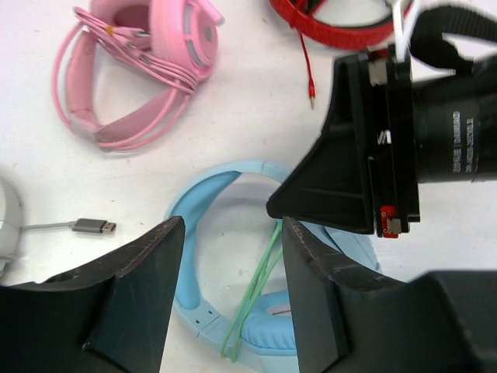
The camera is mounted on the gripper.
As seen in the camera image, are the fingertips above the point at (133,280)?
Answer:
yes
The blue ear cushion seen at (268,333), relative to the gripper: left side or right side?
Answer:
right
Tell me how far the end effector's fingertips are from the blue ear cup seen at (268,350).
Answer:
12.1 centimetres
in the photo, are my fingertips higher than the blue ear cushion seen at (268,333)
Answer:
yes
